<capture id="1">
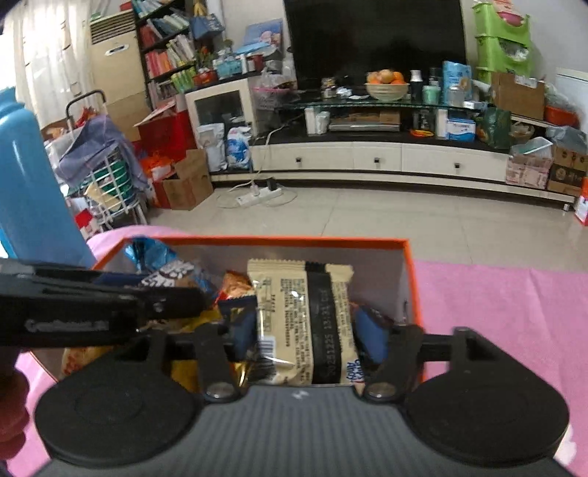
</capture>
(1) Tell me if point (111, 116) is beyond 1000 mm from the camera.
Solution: Yes
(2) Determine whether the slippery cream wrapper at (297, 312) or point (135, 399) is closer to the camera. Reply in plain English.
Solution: It's point (135, 399).
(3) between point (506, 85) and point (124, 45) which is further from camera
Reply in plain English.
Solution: The farther one is point (124, 45).
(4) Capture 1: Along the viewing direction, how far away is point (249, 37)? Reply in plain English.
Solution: Depth: 1564 mm.
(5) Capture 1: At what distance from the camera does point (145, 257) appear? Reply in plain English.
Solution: Roughly 190 mm from the viewpoint.
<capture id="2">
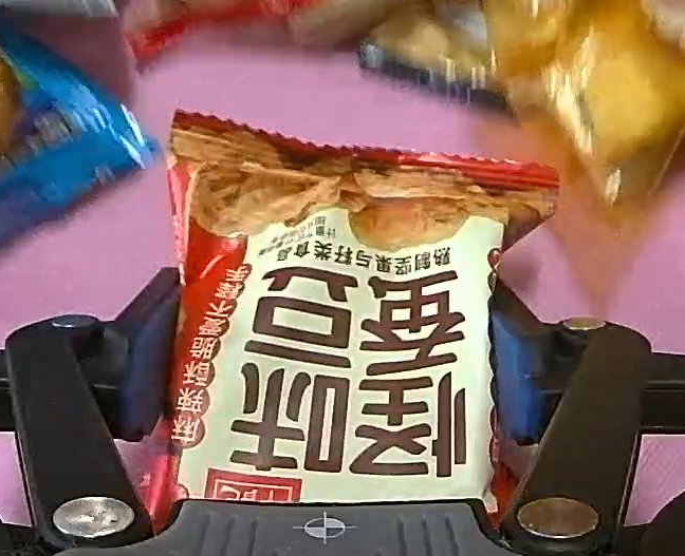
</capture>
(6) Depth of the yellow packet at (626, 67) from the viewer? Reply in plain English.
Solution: About 174 mm.
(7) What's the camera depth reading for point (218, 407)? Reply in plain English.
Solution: Roughly 122 mm from the viewpoint.
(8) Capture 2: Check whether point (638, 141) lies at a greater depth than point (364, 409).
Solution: Yes
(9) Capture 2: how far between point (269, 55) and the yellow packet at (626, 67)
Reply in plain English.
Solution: approx 103 mm
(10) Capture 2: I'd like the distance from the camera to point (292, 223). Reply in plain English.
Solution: It's roughly 138 mm from the lens.
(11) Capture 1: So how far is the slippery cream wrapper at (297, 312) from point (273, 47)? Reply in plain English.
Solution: The distance is about 1909 mm.
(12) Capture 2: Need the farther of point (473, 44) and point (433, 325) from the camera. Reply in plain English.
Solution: Point (473, 44), I'd say.
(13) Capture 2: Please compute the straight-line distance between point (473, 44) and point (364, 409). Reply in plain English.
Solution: Approximately 134 mm.
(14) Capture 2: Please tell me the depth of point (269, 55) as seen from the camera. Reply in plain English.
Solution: I'd estimate 221 mm.
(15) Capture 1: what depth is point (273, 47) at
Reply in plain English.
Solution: Close to 1469 mm.
